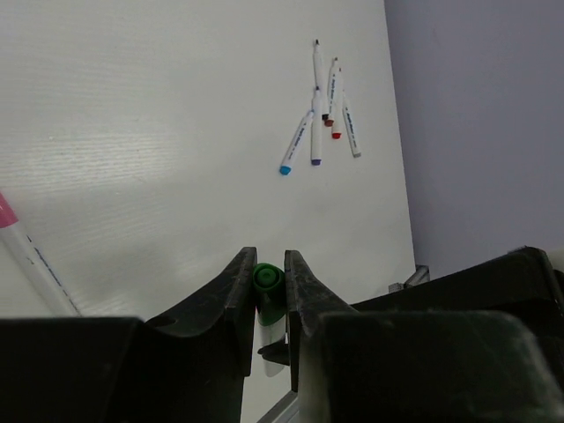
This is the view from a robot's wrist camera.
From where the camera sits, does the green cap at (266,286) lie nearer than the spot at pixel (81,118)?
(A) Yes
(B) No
(A) Yes
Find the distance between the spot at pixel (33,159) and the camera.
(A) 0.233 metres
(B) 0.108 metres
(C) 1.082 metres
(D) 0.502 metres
(A) 0.233 metres
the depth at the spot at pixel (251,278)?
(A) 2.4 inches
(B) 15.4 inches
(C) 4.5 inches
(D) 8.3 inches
(C) 4.5 inches
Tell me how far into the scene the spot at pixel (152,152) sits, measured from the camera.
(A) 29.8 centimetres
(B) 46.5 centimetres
(A) 29.8 centimetres
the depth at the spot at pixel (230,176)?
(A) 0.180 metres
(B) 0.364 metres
(B) 0.364 metres
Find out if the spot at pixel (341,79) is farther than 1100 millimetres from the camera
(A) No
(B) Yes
(A) No
